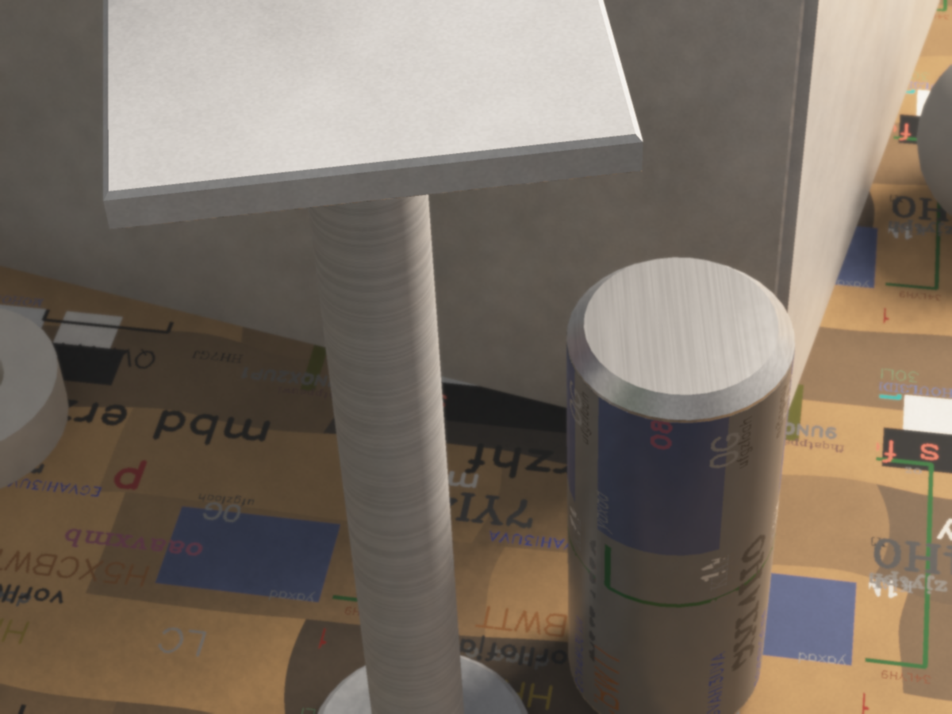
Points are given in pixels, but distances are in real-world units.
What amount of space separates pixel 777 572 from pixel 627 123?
0.29 metres

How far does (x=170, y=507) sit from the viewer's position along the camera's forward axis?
2.053ft

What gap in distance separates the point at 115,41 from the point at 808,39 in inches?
8.84

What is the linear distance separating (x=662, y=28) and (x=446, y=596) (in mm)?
155

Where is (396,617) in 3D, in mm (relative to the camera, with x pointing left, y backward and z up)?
(19, -498, -62)

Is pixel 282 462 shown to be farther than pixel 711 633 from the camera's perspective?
Yes

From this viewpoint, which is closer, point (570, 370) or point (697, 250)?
point (570, 370)

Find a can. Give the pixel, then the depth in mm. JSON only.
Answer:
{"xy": [673, 484], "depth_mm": 484}

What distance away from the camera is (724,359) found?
0.47m

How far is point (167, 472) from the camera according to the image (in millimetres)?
636

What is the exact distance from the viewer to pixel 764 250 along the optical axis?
57.2 cm

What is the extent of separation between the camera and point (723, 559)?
19.96 inches

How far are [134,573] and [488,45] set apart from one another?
30.2 centimetres

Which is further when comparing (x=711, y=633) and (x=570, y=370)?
(x=711, y=633)

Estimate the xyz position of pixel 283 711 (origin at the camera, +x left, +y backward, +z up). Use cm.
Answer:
(5.3, -57.3, -9.7)

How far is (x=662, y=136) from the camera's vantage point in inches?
21.94

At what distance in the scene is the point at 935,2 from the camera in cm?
77.5

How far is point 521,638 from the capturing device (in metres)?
0.59
